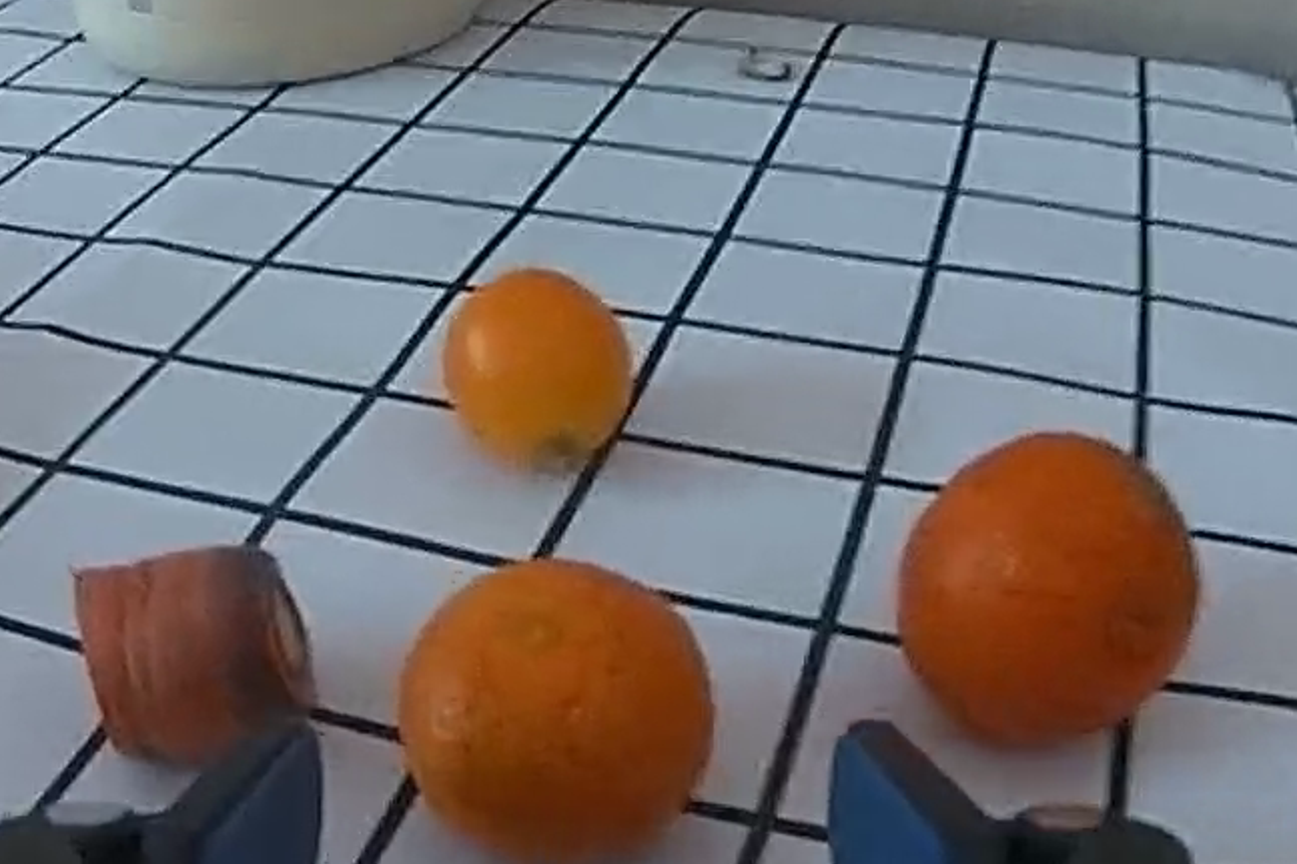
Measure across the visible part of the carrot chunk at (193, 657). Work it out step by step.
Physical span ≈ 3.0 cm
Opposite edges: (89, 677), (306, 637)
Span in pixels = √((306 − 89)² + (677 − 637)²) = 221 px
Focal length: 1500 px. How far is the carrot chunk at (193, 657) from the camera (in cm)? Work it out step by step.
Distance = focal length × physical span / span in pixels = 1500 × 3.0 / 221 = 20.4 cm
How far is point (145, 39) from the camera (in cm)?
40.8
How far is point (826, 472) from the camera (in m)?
0.260
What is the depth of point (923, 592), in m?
0.196
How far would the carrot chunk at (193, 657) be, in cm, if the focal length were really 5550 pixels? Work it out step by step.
Distance = focal length × physical span / span in pixels = 5550 × 3.0 / 221 = 75.3 cm
